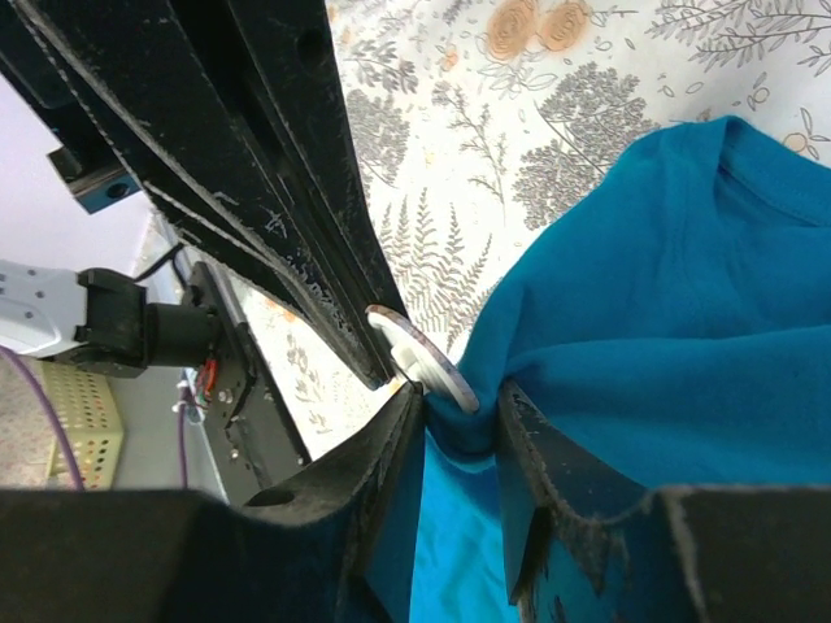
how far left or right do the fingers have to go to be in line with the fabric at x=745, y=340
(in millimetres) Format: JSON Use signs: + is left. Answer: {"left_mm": -80}
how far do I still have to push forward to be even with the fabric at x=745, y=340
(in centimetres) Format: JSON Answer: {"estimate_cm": 1.4}
